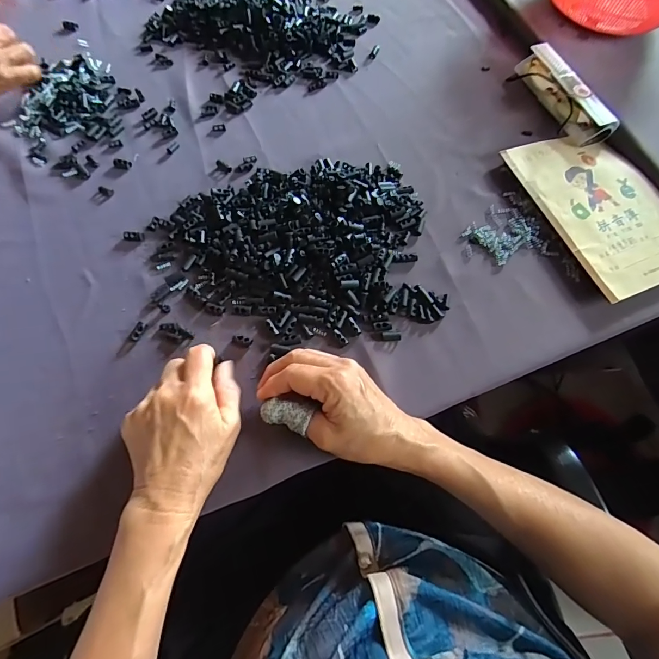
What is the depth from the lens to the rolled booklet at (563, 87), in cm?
49.8
